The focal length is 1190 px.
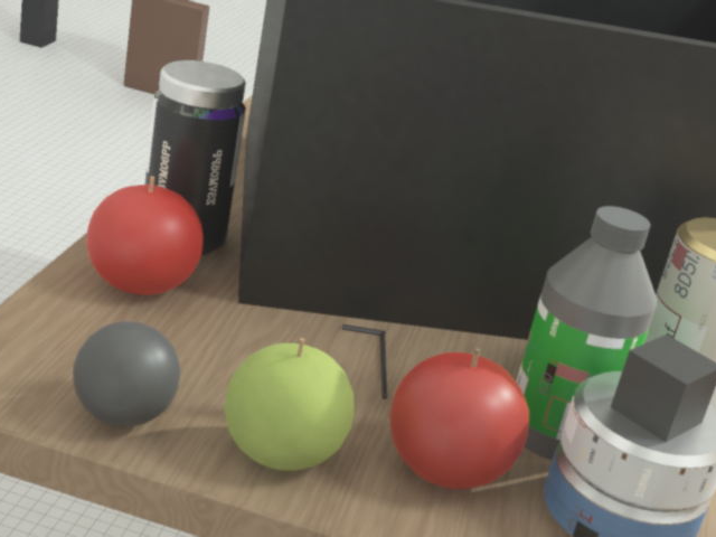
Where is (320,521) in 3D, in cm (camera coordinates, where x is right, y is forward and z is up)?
(-1.9, 60.7, -12.9)

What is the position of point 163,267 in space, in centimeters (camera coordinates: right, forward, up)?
(-12.1, 74.6, 0.0)

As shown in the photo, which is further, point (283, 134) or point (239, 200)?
point (239, 200)

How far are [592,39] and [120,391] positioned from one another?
34.9 centimetres

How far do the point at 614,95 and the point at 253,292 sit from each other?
0.264m

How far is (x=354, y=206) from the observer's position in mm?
763

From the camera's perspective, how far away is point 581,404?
2.042ft

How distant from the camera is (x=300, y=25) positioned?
70.6cm

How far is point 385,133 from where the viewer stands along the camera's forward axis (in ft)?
2.433

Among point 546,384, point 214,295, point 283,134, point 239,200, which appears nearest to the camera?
point 546,384

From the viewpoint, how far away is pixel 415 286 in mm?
794

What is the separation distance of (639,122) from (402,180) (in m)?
0.154

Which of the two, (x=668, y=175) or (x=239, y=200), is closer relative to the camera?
(x=668, y=175)

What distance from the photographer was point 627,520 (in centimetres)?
60.7

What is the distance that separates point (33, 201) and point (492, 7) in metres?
2.267

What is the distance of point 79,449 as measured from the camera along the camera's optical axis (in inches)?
24.57

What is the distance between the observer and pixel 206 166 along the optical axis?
2.627 feet
